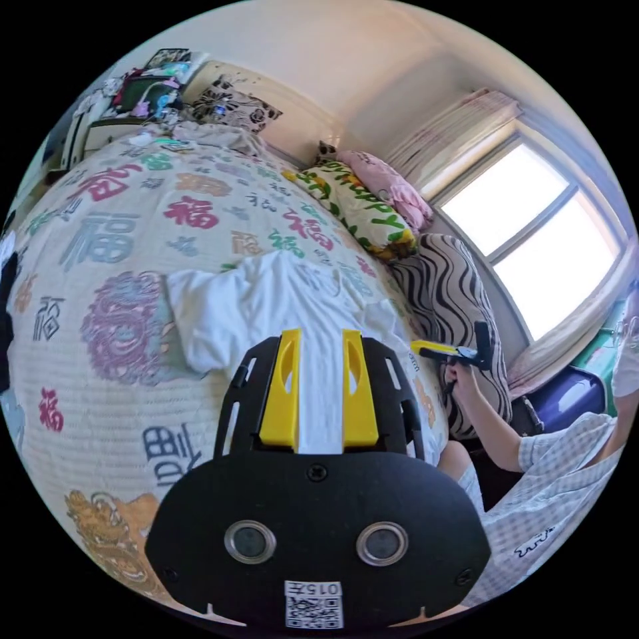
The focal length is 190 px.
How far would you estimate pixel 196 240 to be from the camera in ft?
1.062

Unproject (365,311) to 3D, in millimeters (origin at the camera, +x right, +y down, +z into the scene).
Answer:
(135, -52, 605)

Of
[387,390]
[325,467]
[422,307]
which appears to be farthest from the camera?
[422,307]

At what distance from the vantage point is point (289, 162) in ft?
4.333

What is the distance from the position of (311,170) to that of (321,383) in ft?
5.142

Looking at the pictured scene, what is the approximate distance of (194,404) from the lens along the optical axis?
0.199 meters

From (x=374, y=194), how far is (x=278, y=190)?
695mm

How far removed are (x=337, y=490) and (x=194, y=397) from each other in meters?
0.243

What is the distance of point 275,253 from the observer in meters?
0.429

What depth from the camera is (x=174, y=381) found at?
7.64 inches

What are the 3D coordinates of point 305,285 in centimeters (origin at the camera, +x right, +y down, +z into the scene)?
(-4.7, -10.3, 45.4)

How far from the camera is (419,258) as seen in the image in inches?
39.35

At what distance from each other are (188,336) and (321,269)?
16.94 inches

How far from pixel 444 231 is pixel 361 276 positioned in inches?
42.49

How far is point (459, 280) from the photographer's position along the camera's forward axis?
2.595 ft

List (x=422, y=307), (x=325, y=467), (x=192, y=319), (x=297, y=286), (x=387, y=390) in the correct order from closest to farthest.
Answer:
(x=325, y=467) → (x=387, y=390) → (x=192, y=319) → (x=297, y=286) → (x=422, y=307)

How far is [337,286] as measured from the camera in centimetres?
56.1

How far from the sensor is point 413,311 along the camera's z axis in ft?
3.584

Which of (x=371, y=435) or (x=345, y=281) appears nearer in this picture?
(x=371, y=435)

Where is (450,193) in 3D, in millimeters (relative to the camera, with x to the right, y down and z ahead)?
(1255, -1328, 1318)

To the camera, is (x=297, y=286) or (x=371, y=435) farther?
(x=297, y=286)

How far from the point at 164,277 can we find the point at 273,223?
408 mm

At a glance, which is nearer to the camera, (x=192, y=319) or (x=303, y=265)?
(x=192, y=319)
